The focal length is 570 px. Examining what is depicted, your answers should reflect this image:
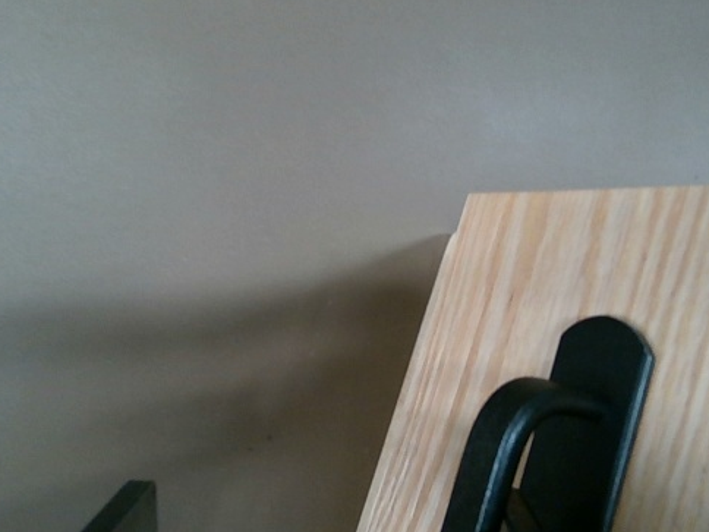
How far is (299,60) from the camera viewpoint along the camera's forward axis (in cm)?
35.8

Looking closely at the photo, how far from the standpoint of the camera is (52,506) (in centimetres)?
31.6

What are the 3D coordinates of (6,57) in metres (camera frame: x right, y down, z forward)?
(-0.178, -0.106, 0.293)

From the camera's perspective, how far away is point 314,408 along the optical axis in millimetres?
386

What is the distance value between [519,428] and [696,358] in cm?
5.3

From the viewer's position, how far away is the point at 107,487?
329 millimetres

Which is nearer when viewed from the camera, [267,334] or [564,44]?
[267,334]

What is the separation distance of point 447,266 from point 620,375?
104mm

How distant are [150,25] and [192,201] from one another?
0.099 meters

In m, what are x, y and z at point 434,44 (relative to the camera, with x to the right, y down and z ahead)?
(0.055, -0.153, 0.396)

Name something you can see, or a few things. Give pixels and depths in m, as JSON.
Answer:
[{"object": "bar", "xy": [479, 509], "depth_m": 0.133}]

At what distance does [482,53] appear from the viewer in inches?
16.27

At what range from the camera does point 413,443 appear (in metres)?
0.223

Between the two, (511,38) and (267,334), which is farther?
(511,38)

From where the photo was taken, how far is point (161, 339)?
337mm

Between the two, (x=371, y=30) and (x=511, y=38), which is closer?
(x=371, y=30)

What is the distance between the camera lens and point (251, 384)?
1.196 ft

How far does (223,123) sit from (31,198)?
0.370 feet
